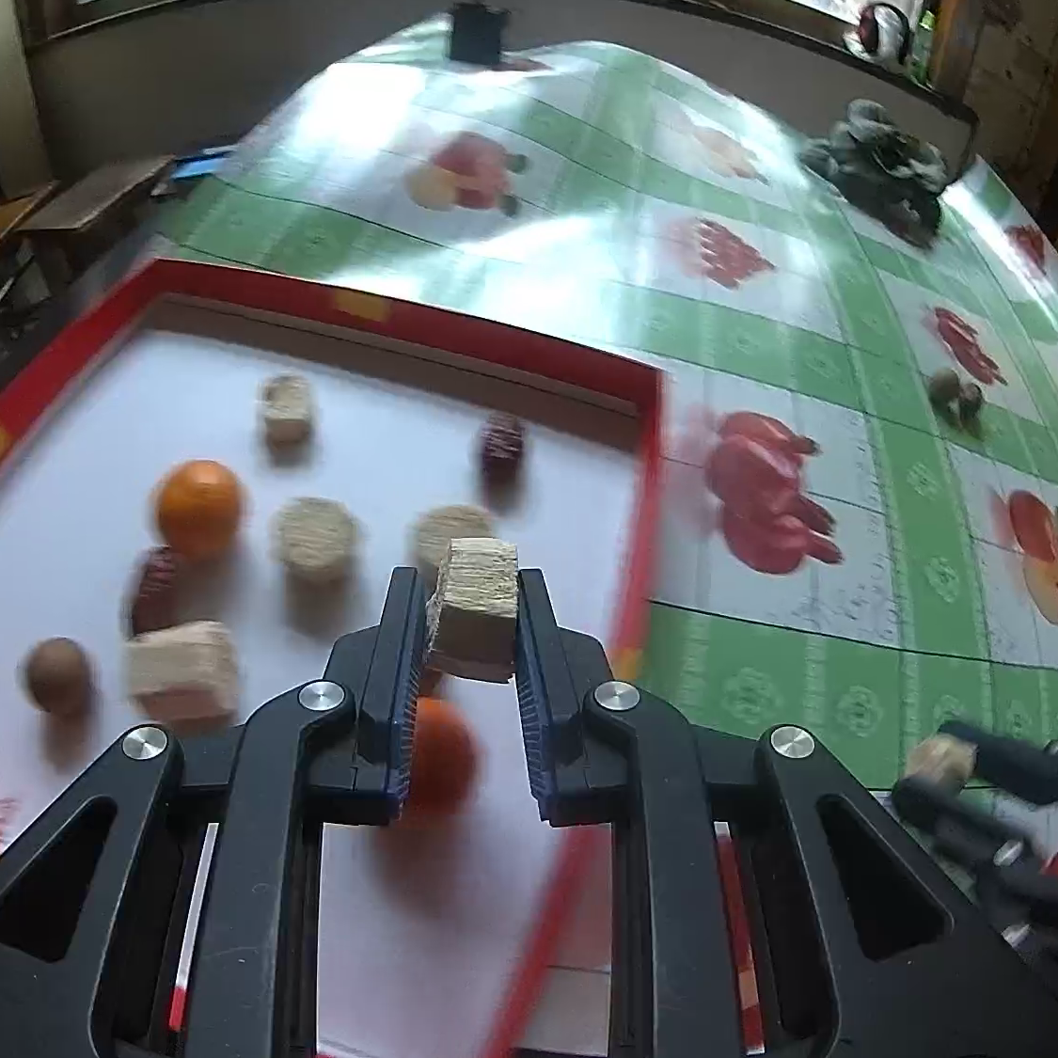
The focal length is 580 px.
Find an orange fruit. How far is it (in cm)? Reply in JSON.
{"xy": [200, 500], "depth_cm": 16.9}
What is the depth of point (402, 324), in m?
0.255
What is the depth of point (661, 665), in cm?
17.8
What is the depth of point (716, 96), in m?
0.522
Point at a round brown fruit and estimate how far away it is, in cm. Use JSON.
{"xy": [55, 670], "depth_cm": 13.4}
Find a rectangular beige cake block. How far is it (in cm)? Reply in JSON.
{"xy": [472, 607], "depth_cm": 10.7}
